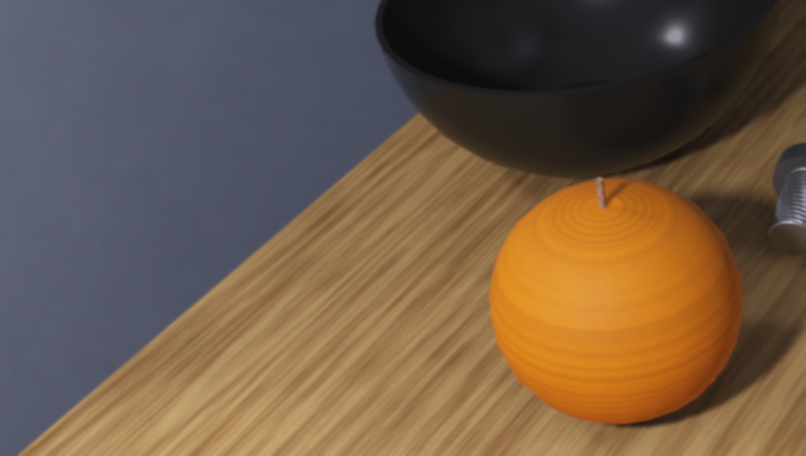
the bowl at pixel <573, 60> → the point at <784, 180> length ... 143 mm
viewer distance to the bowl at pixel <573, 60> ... 636 mm
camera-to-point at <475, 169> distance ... 593 mm
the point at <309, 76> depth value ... 1097 mm
